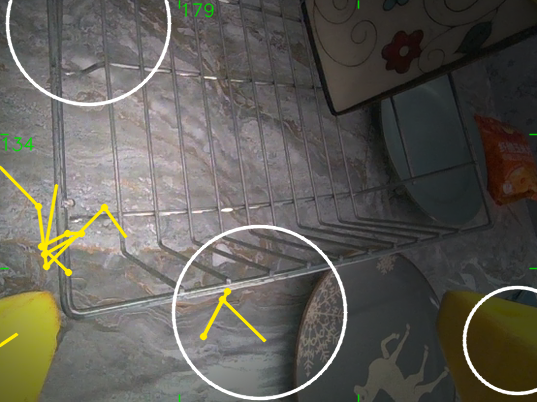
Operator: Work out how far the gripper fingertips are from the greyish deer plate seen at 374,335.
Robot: From the fingertips, the distance to the greyish deer plate seen at 374,335 comes to 32.9 centimetres.
